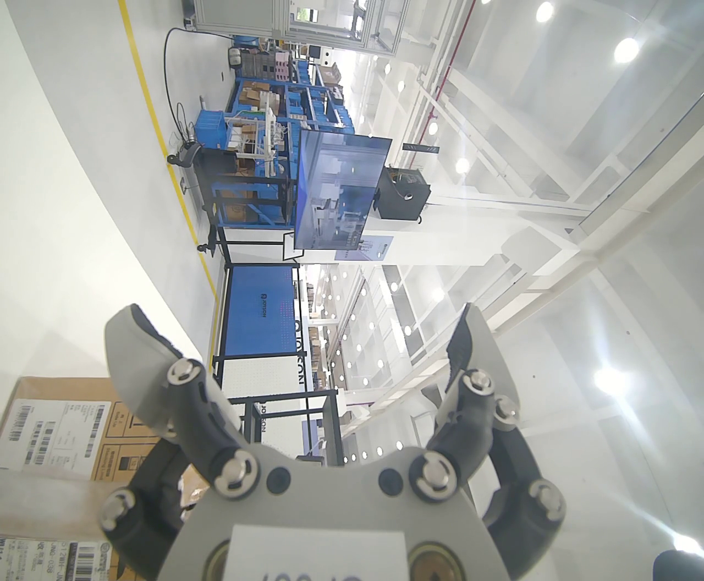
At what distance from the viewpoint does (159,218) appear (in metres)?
1.918

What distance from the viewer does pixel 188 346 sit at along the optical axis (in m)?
0.731

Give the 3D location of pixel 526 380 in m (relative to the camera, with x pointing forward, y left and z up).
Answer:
(4.283, -3.177, -1.420)

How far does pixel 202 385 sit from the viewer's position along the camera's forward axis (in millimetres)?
79

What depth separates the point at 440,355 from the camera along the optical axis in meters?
4.652

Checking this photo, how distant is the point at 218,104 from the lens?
3.495m

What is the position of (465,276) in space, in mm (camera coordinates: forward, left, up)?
(5089, -2517, 370)

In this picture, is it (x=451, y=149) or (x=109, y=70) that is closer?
(x=109, y=70)

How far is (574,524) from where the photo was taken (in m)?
3.159

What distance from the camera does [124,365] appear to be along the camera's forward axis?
0.263 feet

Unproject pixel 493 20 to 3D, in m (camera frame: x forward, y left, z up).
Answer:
(3.735, -2.464, 4.317)

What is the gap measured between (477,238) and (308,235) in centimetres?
305.9

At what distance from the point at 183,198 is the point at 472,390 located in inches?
113.42

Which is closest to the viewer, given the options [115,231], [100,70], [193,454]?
[193,454]

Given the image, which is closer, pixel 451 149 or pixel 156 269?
pixel 156 269

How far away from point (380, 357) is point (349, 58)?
6.710 metres

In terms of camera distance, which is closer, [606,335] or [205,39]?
[205,39]

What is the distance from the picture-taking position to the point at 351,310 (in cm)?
619.9

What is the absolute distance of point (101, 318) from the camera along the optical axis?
373mm

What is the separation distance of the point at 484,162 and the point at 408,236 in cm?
185.4

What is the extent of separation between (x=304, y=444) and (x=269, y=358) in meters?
1.098

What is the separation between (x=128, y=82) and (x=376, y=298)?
5151 millimetres

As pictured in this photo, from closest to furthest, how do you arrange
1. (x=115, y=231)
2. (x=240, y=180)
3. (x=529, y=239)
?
1. (x=115, y=231)
2. (x=240, y=180)
3. (x=529, y=239)
